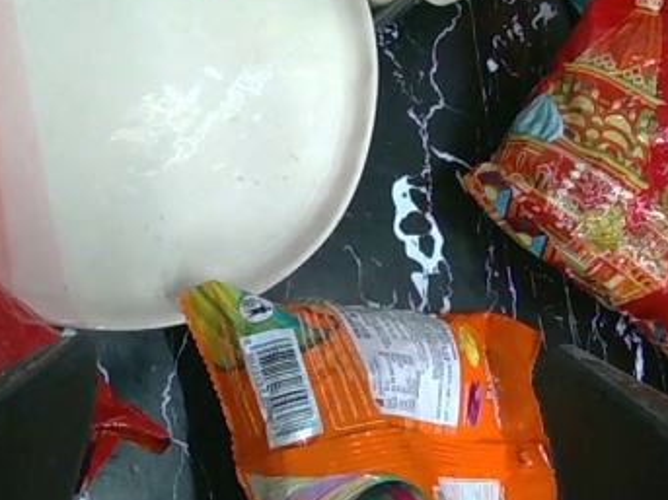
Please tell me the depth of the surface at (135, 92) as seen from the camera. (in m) 0.261 metres
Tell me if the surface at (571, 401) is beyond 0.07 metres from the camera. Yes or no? Yes
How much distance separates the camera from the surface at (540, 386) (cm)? 15.1 centimetres
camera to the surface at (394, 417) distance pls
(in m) 0.249 metres
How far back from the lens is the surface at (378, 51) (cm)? 33.2 centimetres
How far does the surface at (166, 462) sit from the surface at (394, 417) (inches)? 3.1 inches
